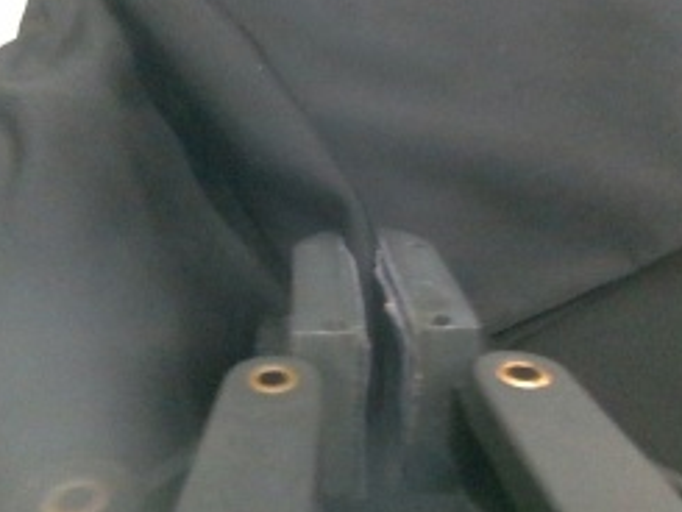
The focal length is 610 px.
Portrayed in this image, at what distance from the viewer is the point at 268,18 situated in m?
0.151

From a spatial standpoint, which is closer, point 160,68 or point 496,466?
point 496,466

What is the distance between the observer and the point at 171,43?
139mm

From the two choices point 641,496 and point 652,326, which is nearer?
point 641,496

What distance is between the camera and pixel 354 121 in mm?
141

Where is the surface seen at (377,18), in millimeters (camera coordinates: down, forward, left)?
(-62, 157, -9)

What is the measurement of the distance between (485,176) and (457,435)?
0.248 ft

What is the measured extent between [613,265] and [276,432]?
92mm

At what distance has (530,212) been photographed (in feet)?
0.438

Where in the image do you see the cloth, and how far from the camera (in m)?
(343,90), 0.145 m

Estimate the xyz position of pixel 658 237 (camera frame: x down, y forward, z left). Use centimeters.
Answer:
(-0.4, 12.9, -6.6)

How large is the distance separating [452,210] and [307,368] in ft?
0.240

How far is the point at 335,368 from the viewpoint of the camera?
0.076 meters

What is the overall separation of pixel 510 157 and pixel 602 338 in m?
0.044

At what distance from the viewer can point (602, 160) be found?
0.455ft

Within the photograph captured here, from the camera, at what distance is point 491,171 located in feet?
0.449

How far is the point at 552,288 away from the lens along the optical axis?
4.91 inches
